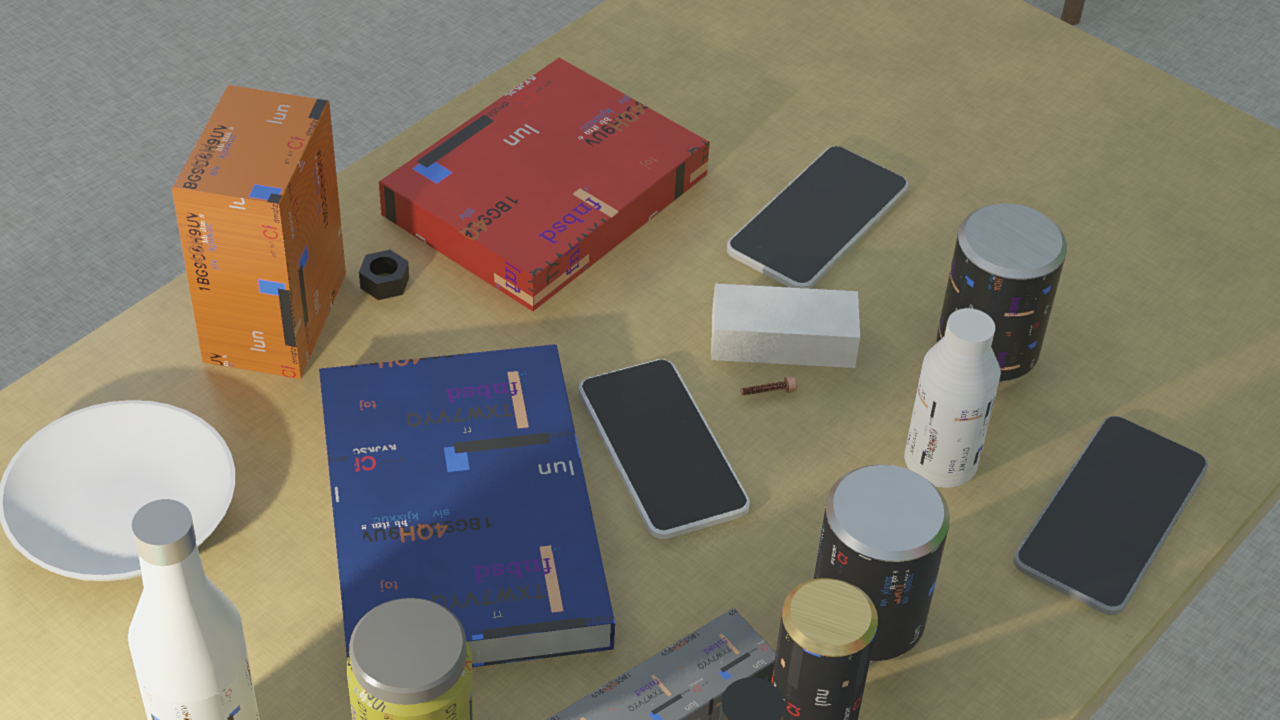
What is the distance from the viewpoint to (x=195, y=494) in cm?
130.7

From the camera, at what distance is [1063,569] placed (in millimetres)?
1290

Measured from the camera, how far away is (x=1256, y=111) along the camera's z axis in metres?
2.78

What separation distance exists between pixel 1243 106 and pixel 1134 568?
1655 mm

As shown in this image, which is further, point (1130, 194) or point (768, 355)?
point (1130, 194)

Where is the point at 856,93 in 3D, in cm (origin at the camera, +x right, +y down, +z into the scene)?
(17.7, -21.7, 163.1)

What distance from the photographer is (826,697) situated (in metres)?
1.12

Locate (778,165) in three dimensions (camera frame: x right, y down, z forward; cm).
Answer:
(10.8, -15.2, 156.6)

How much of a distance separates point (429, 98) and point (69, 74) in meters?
0.49

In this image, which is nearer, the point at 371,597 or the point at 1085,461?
the point at 371,597

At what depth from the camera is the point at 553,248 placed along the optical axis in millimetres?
1440

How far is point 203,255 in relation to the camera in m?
1.32

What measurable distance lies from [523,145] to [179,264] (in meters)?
1.09

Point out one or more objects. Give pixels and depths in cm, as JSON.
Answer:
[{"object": "nut", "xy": [384, 266], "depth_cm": 146.1}, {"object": "can", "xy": [886, 548], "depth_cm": 116.6}]

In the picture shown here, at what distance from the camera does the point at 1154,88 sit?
1651 millimetres

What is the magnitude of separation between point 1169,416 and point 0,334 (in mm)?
1514

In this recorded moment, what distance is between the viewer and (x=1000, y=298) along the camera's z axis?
1.35 metres

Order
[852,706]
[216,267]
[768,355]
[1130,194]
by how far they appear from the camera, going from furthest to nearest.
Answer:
1. [1130,194]
2. [768,355]
3. [216,267]
4. [852,706]
